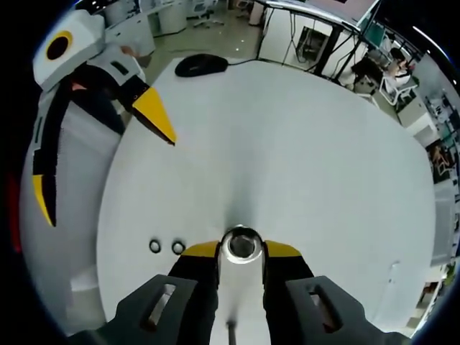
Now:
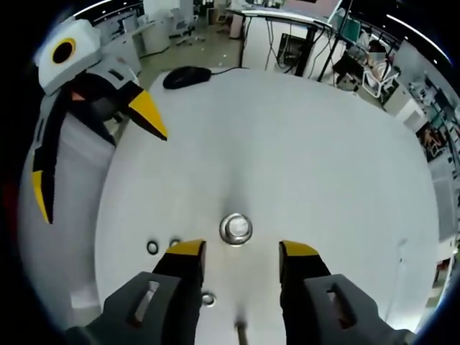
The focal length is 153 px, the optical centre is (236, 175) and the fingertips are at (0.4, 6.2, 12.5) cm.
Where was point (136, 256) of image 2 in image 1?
[138, 254]
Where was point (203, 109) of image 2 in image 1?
[215, 104]
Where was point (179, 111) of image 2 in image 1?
[190, 104]
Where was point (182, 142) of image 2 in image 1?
[191, 141]
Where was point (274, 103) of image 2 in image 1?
[292, 105]
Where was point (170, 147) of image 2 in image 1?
[178, 145]
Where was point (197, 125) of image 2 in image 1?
[208, 122]
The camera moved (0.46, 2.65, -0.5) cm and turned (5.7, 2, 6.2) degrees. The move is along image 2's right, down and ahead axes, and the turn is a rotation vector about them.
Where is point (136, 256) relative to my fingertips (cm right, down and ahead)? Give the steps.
Same point in image 1: (138, 254)
Lens distortion: too large to triangulate
Depth by eye ~ 15.0 cm
Right of the camera ~ -13.4 cm
Down from the camera ~ 10.8 cm
From the fingertips = (right, down, depth) - fingertips = (-13.4, 10.8, 15.0) - (0.4, 6.2, 12.5) = (-13.8, 4.6, 2.5) cm
Would closing now pinch that exact spot? no
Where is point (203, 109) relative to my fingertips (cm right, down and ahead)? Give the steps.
Same point in image 1: (215, 104)
Lens distortion: small
Without the rotation = (215, 104) rotated by (-5.7, -2, -6.2) degrees = (204, 124)
Disparity in y = 124 - 109 = 15 px
Pixels from centre = 124 - 175 = -51 px
Depth = (focal length * move down - pixels from centre * move ahead) / disparity = (153 * 2.65 - (-51) * (-0.5)) / 15 = (405.45 - 25.5) / 15 = 379.95 / 15 = 25.3 cm
Right of the camera ~ -6.0 cm
Down from the camera ~ -11.9 cm
From the fingertips = (right, down, depth) - fingertips = (-6.0, -11.9, 25.3) - (0.4, 6.2, 12.5) = (-6.4, -18.1, 12.8) cm
Would closing now pinch that exact spot? no
